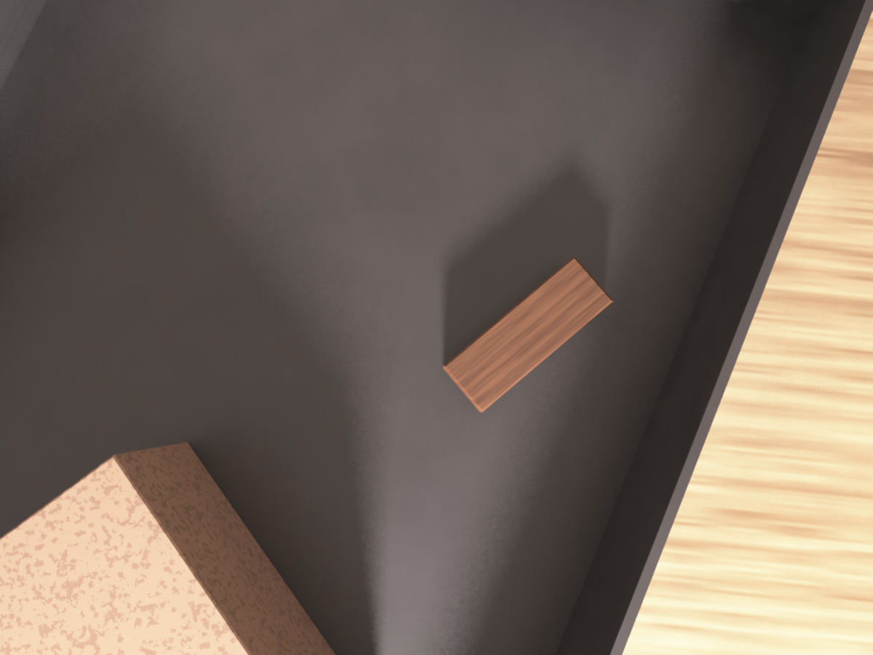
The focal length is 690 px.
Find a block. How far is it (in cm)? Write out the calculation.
Position in the image: (527, 334)
Edges: (462, 389), (594, 278)
Size in the image = √((594 - 462)² + (389 - 278)²) = 172 px
Real size ≈ 8.5 cm
Distance = focal length · real size / size in the image = 690 · 8.5 / 172 = 34.1 cm
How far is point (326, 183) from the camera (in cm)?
37.4
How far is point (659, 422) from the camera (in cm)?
34.1
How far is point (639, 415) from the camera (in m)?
0.360
